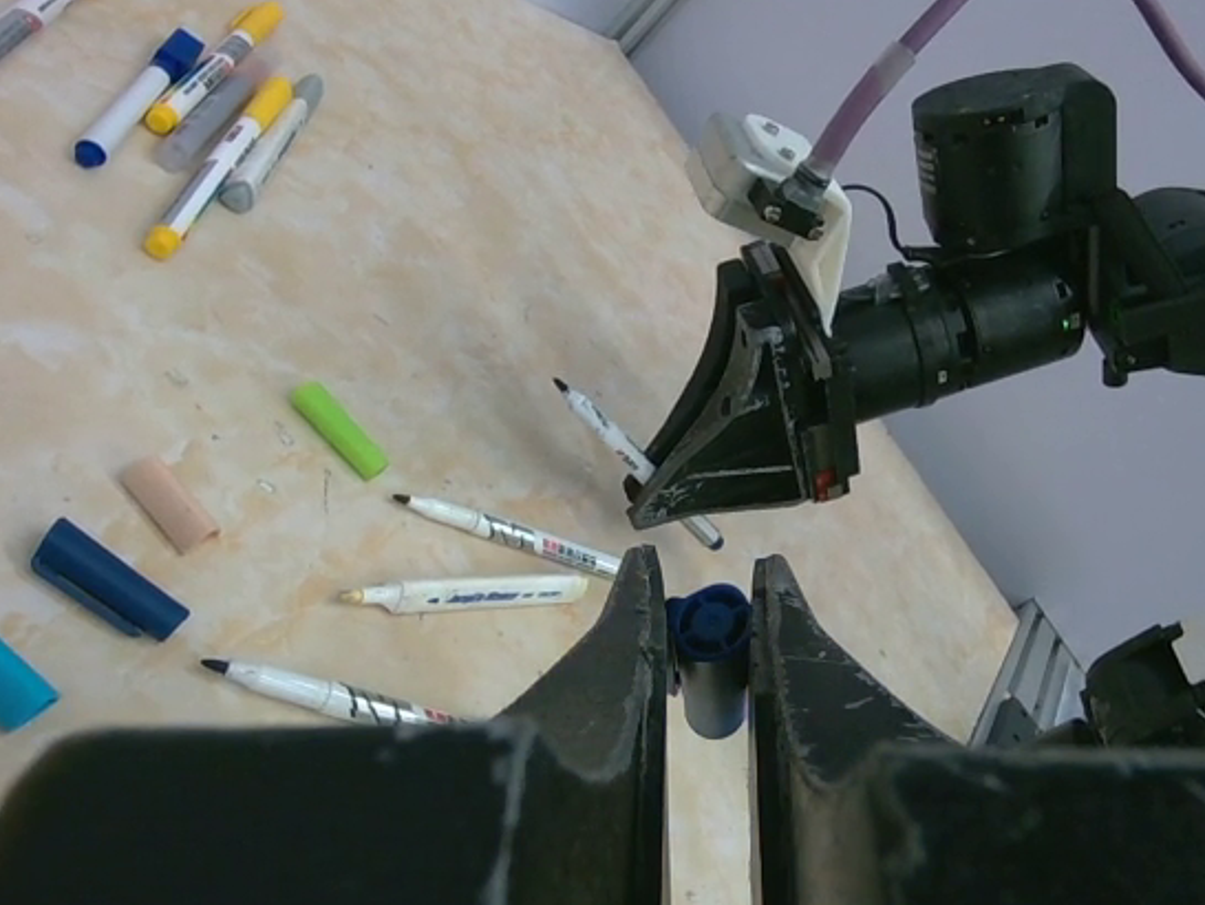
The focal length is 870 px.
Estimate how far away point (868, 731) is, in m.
0.074
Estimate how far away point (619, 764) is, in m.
0.064
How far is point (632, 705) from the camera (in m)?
0.083
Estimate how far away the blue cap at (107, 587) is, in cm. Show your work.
Physical span ≈ 1.4 cm
Edges: (91, 611), (124, 564)
Apparent span = √((124 − 91)² + (611 − 564)²) = 57 px
Depth = focal length × physical span / apparent span = 870 × 1.4 / 57 = 21.4 cm
